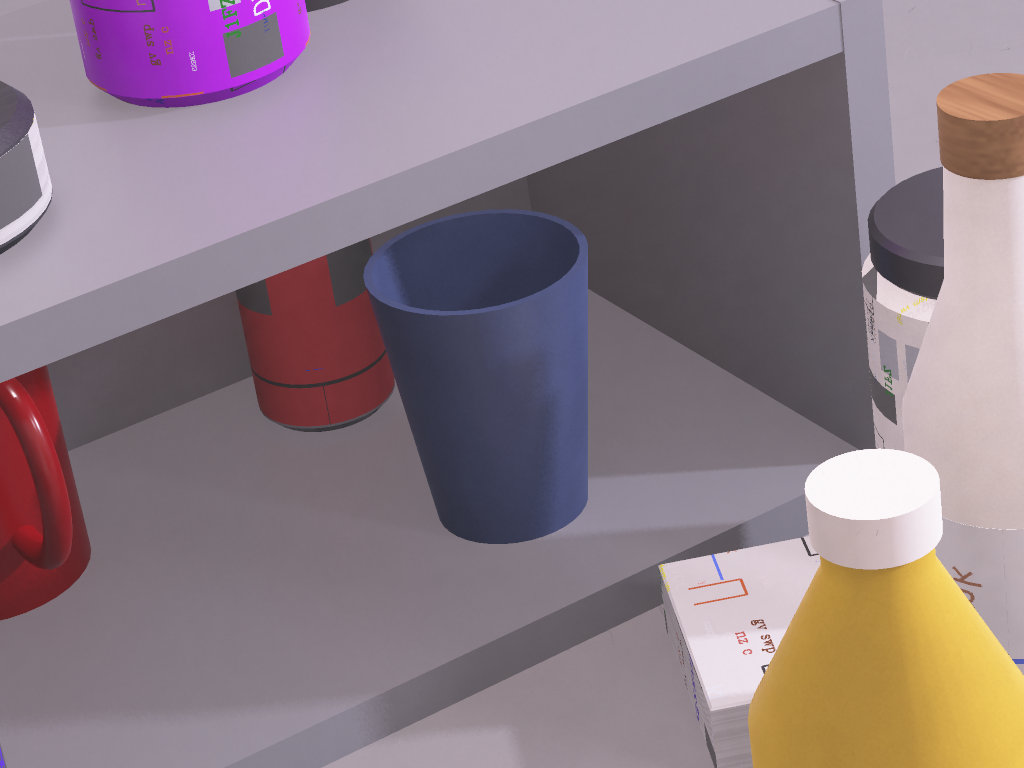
Measured from the camera, the cup at pixel (491, 366) is 94.2 cm away.
Measured in 3D, the distance from the cup at pixel (491, 366) to the spot at pixel (543, 58) is 10.5 cm.
Relative to the camera, the spot at pixel (932, 549) sits at a depth of 63.2 cm.
The z-distance from the camera to the spot at pixel (455, 209) is 114.2 cm.
Measured from the camera, the spot at pixel (225, 115) is 90.5 cm away.
The spot at pixel (888, 117) appears at a camera distance of 94.7 cm.
From the viewpoint of this photo, the spot at pixel (543, 58) is 91.1 cm away.
Going straight from the spot at pixel (455, 209) to the spot at pixel (325, 307) covers 11.7 cm.
